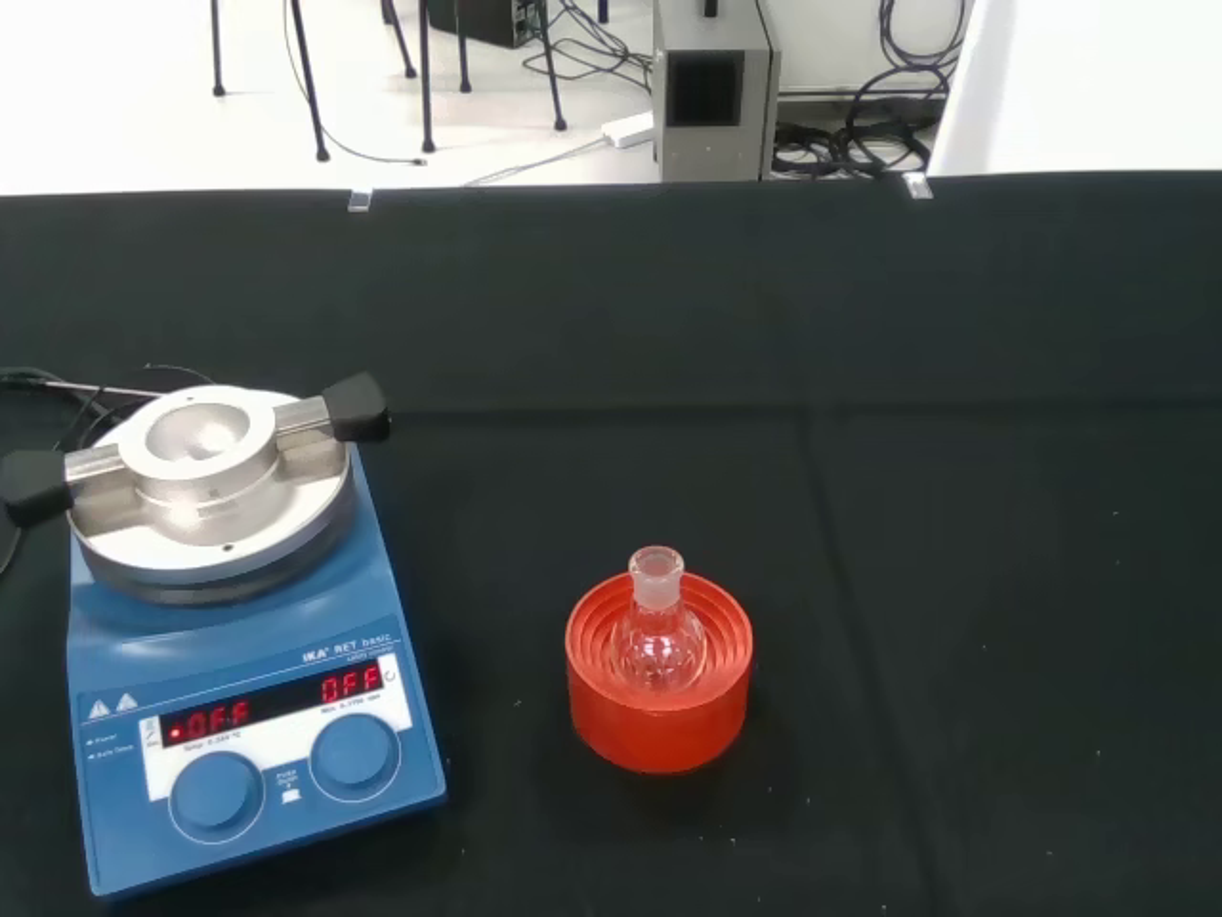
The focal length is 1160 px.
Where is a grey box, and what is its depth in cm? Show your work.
Position in the image: (715, 86)
Edge pixels: (653, 90), (776, 90)
Span in pixels = 776 - 653 = 123 px
Physical span ≈ 23.4 cm
Depth = focal length * physical span / span in pixels = 1160 * 23.4 / 123 = 220.7 cm
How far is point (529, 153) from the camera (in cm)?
270.1
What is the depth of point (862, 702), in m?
0.617
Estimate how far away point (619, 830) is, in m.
0.558
